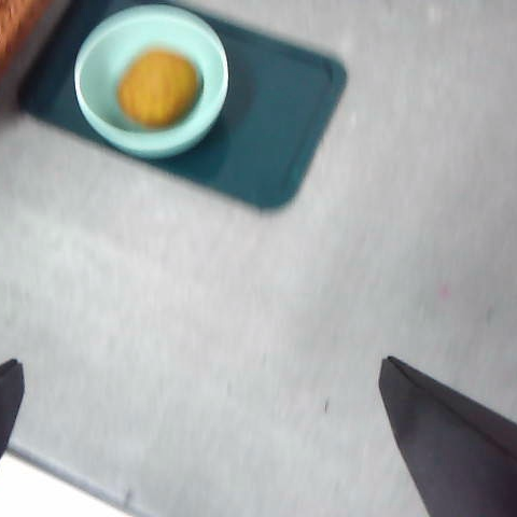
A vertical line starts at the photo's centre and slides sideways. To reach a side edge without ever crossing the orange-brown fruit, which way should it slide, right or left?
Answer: right
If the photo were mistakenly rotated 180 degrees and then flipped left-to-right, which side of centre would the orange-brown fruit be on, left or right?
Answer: left
